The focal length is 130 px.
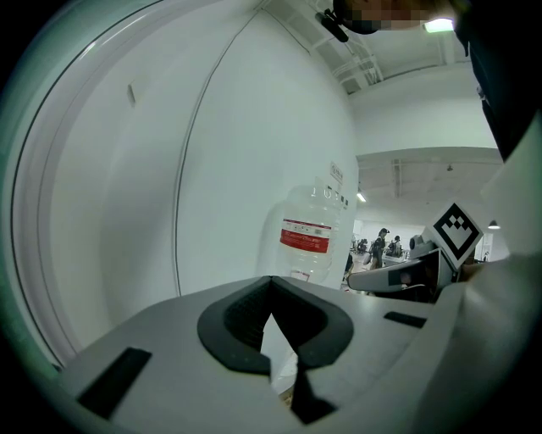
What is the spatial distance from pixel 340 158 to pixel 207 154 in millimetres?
1136

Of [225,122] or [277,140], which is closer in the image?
[225,122]

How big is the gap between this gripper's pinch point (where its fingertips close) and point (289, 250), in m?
0.387

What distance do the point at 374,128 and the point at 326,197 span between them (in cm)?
179.6

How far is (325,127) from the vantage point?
0.863 m

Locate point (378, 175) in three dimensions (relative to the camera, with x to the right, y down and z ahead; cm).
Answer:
(401.1, -147.1, 380.0)

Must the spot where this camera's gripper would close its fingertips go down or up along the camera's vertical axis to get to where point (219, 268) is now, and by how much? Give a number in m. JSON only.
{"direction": "down", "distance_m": 0.150}

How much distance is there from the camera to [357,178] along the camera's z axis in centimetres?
140.8

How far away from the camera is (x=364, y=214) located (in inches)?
213.98

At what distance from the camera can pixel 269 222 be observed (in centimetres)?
58.6

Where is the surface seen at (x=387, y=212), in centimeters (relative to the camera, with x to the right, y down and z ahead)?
(546.9, -14.6, 477.4)

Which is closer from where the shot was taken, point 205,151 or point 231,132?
point 205,151

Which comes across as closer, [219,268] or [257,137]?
[219,268]

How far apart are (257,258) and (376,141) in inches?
75.10

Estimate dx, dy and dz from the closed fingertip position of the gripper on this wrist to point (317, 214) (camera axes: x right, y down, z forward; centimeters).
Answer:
(16.2, -5.6, 34.4)

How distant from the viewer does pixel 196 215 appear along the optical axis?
1.281 feet

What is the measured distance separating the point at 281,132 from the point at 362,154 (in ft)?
4.484

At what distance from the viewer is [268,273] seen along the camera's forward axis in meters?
0.602

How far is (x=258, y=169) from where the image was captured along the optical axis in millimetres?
527

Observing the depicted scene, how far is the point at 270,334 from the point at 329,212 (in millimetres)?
590

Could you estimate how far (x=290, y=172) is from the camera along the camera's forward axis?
64.4 centimetres

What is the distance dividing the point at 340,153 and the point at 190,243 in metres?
1.305

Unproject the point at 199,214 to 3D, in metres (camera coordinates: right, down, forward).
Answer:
(-0.239, -0.002, 0.396)

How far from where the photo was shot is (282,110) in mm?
582

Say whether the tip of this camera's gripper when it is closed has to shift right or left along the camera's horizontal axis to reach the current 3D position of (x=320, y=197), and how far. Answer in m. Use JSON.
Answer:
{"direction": "right", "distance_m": 0.180}

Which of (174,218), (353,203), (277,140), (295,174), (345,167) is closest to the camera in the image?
(174,218)

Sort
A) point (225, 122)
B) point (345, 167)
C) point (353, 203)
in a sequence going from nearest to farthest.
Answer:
point (225, 122)
point (345, 167)
point (353, 203)
